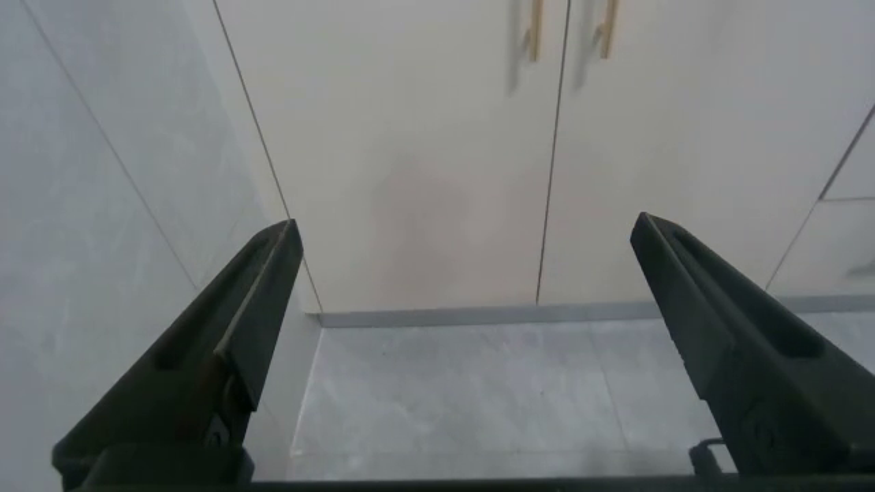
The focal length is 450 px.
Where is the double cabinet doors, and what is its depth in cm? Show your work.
Location: (410, 163)
Opposite edges: (270, 155), (840, 155)
Apparent span = 840 - 270 = 570 px
True span: about 77.0 cm
Distance = focal length * true span / apparent span = 450 * 77.0 / 570 = 60.8 cm
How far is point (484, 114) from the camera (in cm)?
55.9
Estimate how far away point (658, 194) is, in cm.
64.4
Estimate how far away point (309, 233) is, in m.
0.679
